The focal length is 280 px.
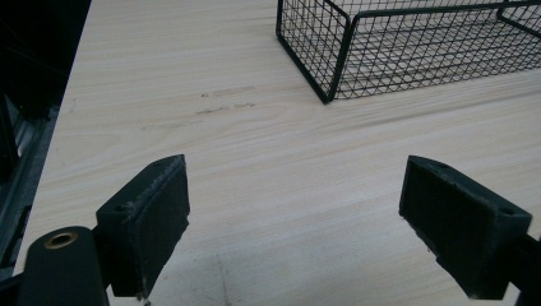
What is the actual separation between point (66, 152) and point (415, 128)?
28.5 centimetres

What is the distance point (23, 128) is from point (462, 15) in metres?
1.554

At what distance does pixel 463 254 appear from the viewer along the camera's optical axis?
0.240ft

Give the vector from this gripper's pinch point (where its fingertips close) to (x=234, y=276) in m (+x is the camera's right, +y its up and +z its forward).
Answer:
(-0.030, -0.061, 0.040)

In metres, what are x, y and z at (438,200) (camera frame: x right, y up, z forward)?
(0.050, -0.014, 0.082)

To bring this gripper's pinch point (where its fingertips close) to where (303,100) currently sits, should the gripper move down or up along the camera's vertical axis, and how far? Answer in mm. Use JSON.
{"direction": "up", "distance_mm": 58}

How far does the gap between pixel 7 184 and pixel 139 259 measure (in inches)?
51.99

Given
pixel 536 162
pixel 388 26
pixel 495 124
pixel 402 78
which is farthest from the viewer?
pixel 388 26

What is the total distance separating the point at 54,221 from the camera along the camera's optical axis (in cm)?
17.0

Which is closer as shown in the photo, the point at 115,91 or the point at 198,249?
the point at 198,249

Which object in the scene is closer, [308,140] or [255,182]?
[255,182]

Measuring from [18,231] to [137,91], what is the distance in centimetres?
97.3

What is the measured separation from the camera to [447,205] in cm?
7.8

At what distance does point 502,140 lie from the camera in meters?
0.234

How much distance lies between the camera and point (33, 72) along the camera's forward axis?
1.135 meters

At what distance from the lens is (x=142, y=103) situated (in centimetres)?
25.2

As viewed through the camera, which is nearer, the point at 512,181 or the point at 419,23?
the point at 512,181

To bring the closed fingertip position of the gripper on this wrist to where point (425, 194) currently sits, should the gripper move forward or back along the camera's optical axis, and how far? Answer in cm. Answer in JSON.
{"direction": "back", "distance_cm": 2.7}

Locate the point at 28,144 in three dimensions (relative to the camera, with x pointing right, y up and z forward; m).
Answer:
(-1.004, 0.036, 1.140)

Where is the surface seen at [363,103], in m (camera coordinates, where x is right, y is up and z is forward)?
(0.088, 0.047, 0.263)

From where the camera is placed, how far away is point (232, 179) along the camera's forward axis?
0.199 metres

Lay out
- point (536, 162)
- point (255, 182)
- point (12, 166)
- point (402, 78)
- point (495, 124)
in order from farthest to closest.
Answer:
1. point (12, 166)
2. point (402, 78)
3. point (495, 124)
4. point (536, 162)
5. point (255, 182)

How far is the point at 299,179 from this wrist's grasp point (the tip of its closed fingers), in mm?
88

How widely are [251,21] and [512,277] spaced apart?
1.279ft

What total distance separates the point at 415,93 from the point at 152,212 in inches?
11.06

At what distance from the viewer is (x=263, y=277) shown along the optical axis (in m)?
0.153

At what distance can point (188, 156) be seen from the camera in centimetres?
21.1
